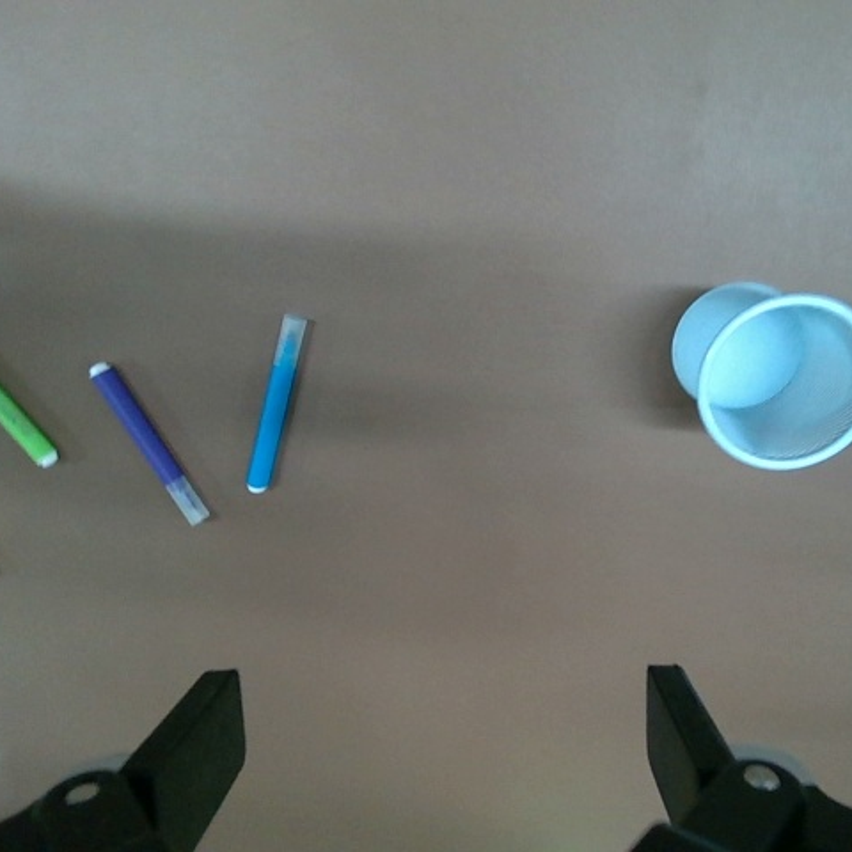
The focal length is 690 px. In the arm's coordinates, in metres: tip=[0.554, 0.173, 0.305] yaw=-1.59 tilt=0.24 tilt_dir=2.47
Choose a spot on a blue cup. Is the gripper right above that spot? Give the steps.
Blue cup: pixel (790, 380)
Going straight down, the gripper lands at: (535, 381)
Offset right in the image ≈ 0.159 m
Offset up in the image ≈ 0.007 m
Image right, in the arm's axes = (cos(yaw), sin(yaw)) = (cos(-1.59), sin(-1.59)) = (-0.019, -1.000)
Image up, in the arm's axes = (-sin(yaw), cos(yaw)) = (1.000, -0.019)
Move = offset right × image right + offset up × image up = 0.159 × (-0.019, -1.000) + 0.007 × (1.000, -0.019) = (0.004, -0.159) m
New position = tip + move = (0.554, 0.173) + (0.004, -0.159) = (0.558, 0.014) m
Length of the move = √(0.004² + (-0.159)²) = 0.159 m
Lined up (within 0.02 m)? 0.159 ≥ 0.02, so no
